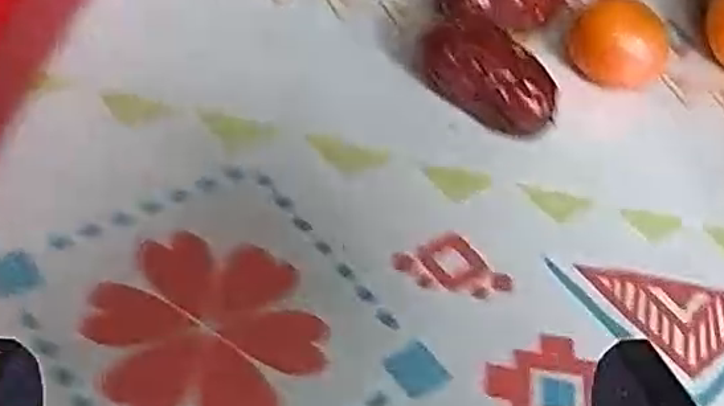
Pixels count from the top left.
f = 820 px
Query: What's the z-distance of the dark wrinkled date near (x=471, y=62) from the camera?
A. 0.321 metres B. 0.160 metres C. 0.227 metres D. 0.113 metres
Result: C
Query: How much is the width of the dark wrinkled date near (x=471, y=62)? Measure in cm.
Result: 2.5 centimetres
